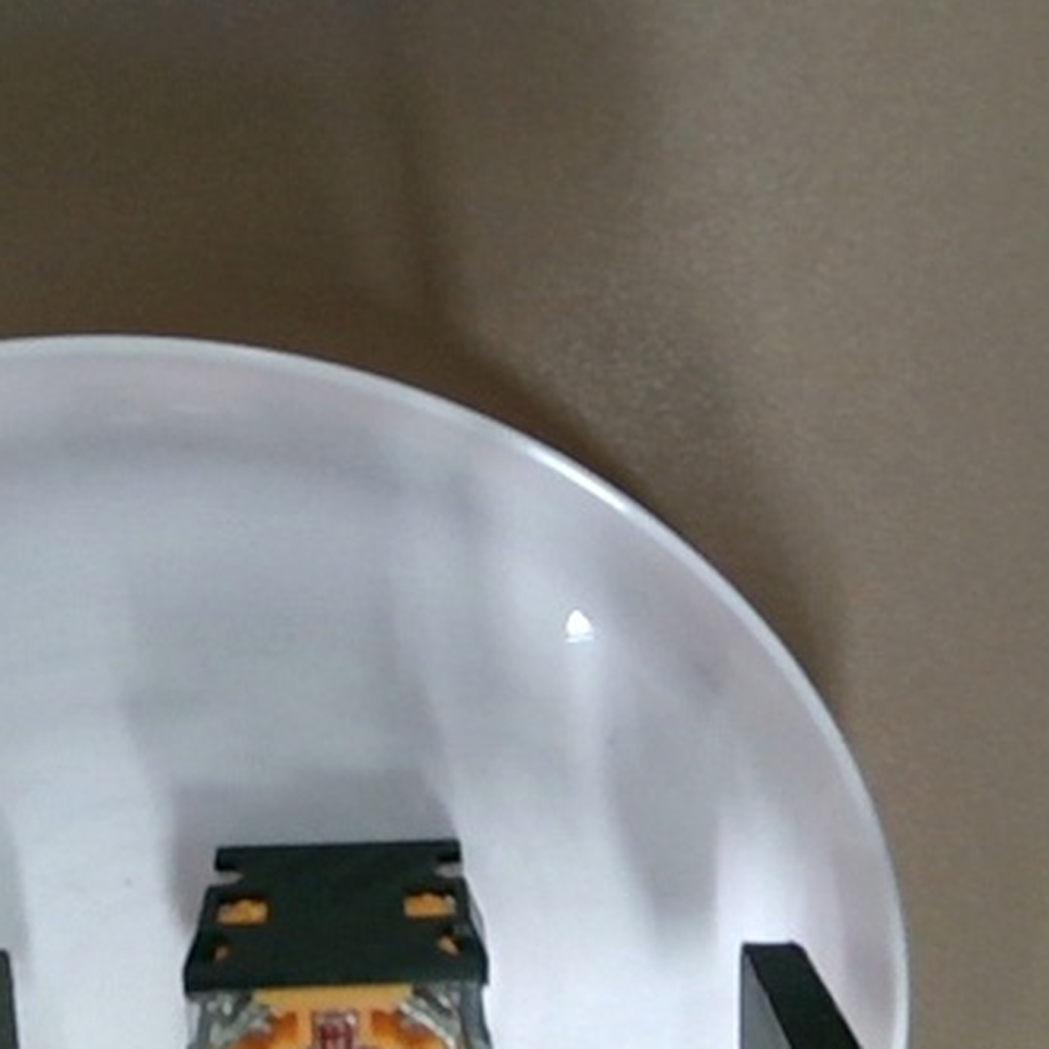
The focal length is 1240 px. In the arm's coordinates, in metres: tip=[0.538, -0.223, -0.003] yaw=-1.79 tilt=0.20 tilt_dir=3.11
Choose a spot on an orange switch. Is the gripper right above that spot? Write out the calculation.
Orange switch: at (332, 1025)
Spot straight below the gripper: (378, 967)
Gap right in the image ≈ -0.003 m
Gap up in the image ≈ 0.016 m (measured in the arm's xy plane; from this camera angle, the point appears below the landing spot)
Image right, in the arm's axes = (cos(yaw), sin(yaw)) = (cos(-1.79), sin(-1.79)) = (-0.217, -0.976)
Image up, in the arm's axes = (-sin(yaw), cos(yaw)) = (0.976, -0.217)
Move = gap right × image right + gap up × image up = -0.003 × (-0.217, -0.976) + 0.016 × (0.976, -0.217) = (0.016, -0.001) m
New position = tip + move = (0.538, -0.223) + (0.016, -0.001) = (0.554, -0.224) m
Length of the move = √(0.016² + (-0.001)²) = 0.016 m
Lined up (within 0.02 m)? 0.016 < 0.02, so yes
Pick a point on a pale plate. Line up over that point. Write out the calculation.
Pale plate: at (71, 580)
Spot straight below the gripper: (378, 967)
Gap right in the image ≈ -0.033 m
Gap up in the image ≈ 0.057 m
Image right, in the arm's axes = (cos(yaw), sin(yaw)) = (cos(-1.79), sin(-1.79)) = (-0.217, -0.976)
Image up, in the arm's axes = (-sin(yaw), cos(yaw)) = (0.976, -0.217)
Move = gap right × image right + gap up × image up = -0.033 × (-0.217, -0.976) + 0.057 × (0.976, -0.217) = (0.063, 0.020) m
New position = tip + move = (0.538, -0.223) + (0.063, 0.020) = (0.601, -0.203) m
Length of the move = √(0.063² + 0.020²) = 0.066 m
Lined up before the move (within 0.02 m)? 0.066 ≥ 0.02, so no
